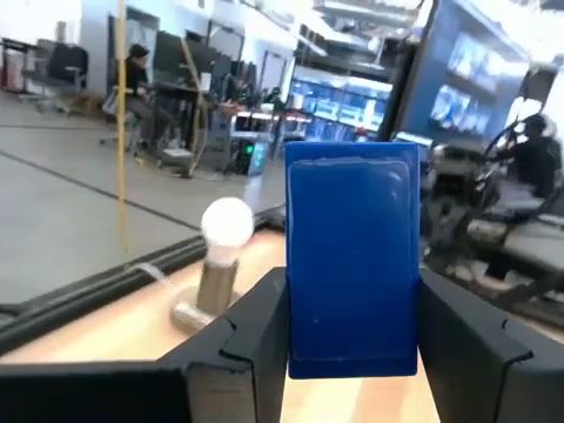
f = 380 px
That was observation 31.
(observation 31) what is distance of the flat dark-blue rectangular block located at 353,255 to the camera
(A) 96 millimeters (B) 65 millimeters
A
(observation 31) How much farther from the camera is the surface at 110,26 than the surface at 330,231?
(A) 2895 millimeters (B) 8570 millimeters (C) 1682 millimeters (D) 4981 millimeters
D
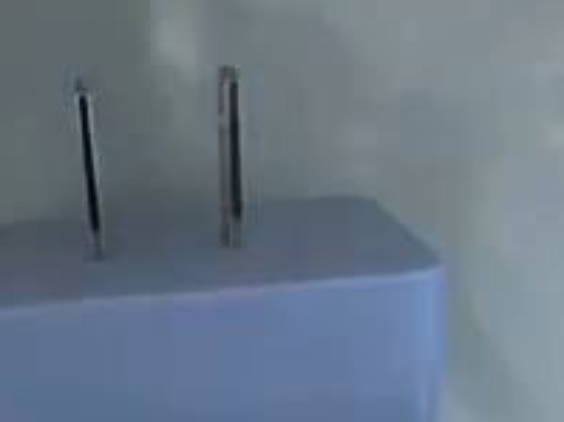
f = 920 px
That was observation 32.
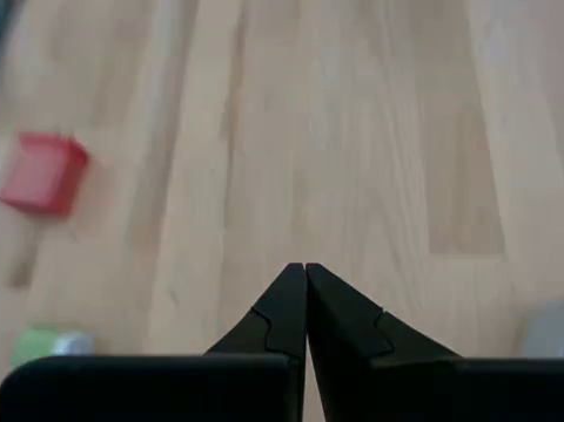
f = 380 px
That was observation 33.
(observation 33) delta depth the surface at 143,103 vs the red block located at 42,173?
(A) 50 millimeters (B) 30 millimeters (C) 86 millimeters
A
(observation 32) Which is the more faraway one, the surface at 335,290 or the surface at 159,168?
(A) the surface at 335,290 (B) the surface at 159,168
B
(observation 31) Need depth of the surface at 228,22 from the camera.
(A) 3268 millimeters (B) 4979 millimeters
B
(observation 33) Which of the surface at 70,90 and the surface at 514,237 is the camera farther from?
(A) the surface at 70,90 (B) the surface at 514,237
A
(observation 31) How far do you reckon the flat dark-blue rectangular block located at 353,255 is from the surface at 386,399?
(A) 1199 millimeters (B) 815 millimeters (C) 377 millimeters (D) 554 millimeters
C
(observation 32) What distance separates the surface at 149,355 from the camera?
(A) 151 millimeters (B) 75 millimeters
B
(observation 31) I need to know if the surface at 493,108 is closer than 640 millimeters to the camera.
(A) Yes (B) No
B
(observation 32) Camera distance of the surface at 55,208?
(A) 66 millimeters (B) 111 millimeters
B
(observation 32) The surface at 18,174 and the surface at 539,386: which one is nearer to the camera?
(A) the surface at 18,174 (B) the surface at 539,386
A
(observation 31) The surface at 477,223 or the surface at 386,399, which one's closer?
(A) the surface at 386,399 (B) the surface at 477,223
A
